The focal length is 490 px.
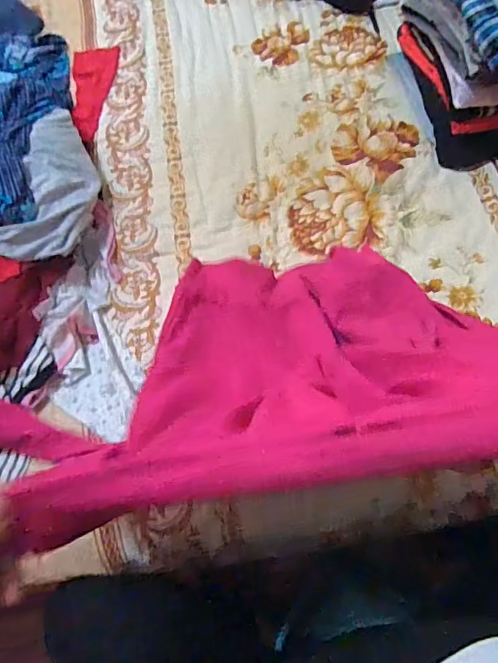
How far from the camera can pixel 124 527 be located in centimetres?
60.0

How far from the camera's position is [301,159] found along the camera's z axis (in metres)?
0.791

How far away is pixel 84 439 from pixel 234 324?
23.8 centimetres

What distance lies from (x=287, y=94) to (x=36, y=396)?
631mm

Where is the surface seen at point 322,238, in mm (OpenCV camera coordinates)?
(113, -142, 732)

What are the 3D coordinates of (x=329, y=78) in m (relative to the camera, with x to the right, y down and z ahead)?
(0.143, -0.446, 0.836)

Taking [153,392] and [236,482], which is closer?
[236,482]

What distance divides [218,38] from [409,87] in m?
0.372

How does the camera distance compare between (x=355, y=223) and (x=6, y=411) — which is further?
(x=355, y=223)

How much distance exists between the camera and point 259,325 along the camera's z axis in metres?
0.634

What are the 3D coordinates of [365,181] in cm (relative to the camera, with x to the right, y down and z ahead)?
(18.6, -23.9, 75.5)

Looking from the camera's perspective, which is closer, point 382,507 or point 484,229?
point 382,507

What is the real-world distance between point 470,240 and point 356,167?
0.218 meters

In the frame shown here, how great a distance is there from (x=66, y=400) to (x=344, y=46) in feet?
2.492

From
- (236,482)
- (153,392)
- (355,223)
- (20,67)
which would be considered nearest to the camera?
(236,482)

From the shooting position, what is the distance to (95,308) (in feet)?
2.329

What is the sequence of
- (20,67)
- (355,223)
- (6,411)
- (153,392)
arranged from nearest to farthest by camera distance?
1. (153,392)
2. (6,411)
3. (355,223)
4. (20,67)

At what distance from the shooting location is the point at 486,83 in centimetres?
62.0

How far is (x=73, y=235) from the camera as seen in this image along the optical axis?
28.22 inches

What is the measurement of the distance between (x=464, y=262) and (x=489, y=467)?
0.281 m

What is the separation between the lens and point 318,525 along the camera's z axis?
2.036ft

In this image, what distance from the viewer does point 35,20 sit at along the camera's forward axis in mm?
981

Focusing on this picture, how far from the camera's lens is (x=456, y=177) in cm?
73.2
